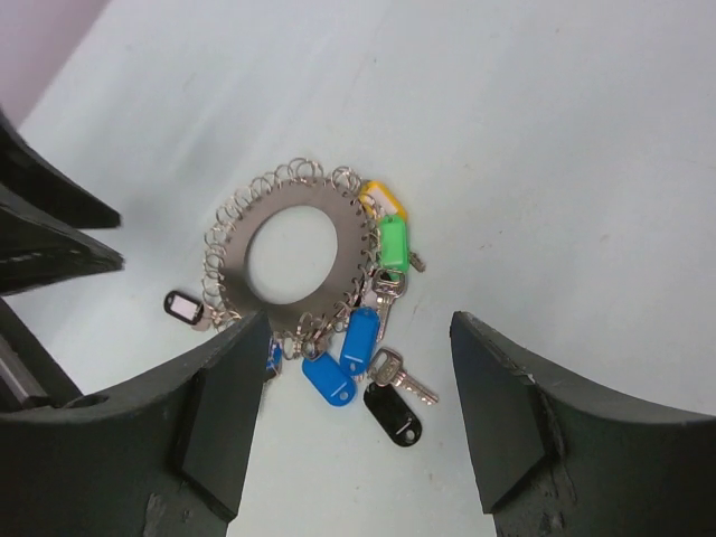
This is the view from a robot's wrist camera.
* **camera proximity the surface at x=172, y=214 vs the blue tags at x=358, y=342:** the blue tags at x=358, y=342
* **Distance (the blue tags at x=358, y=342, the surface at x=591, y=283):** 159 mm
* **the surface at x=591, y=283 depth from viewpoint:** 281 mm
